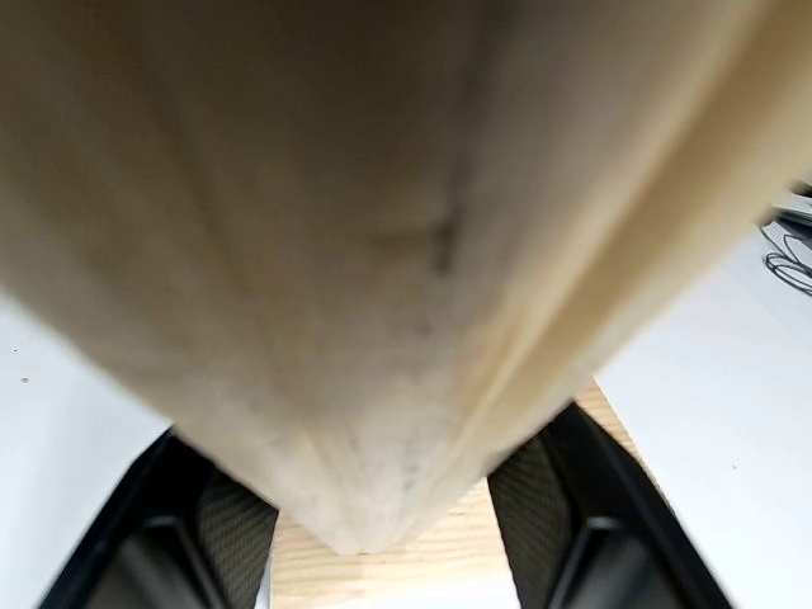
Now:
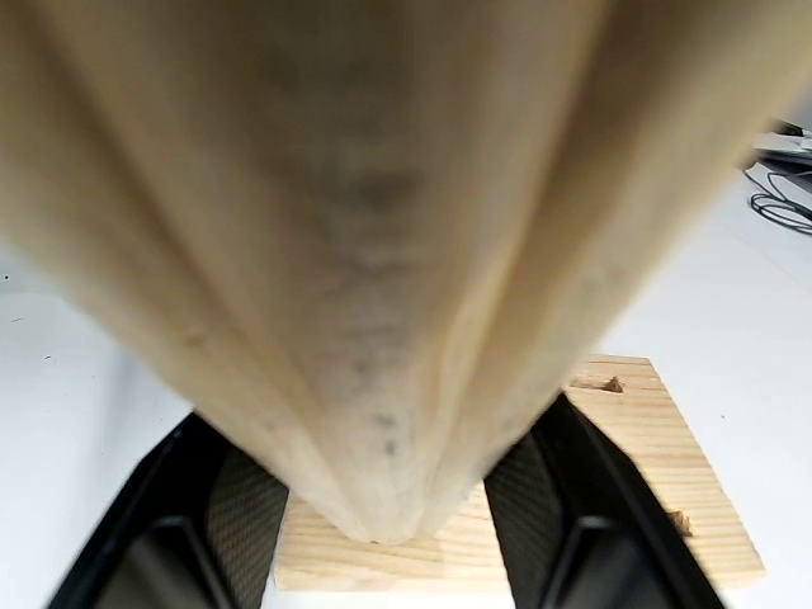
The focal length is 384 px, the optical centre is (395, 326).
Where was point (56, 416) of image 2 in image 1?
[127, 406]
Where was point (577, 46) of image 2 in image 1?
out of view
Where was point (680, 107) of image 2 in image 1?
out of view
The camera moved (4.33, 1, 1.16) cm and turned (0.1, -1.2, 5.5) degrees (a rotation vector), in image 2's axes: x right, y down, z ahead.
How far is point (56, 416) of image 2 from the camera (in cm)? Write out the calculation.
Match in image 1: (127, 406)
Lens distortion: small
Without the rotation = (127, 406) rotated by (-0.1, 1.2, -5.5) degrees = (147, 430)
Shift in x = 147 - 56 = 91 px
Pixels from centre = 147 - 395 = -248 px
Depth = (focal length * move right - pixels from centre * move ahead) / shift = (384 * 4.33 - (-248) * 1.16) / 91 = (1662.72 - (-287.68)) / 91 = 1950.4 / 91 = 21.4 cm
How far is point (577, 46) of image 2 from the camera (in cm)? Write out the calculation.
Match in image 1: out of view, so can't triangulate
Estimated depth ~ 4.3 cm
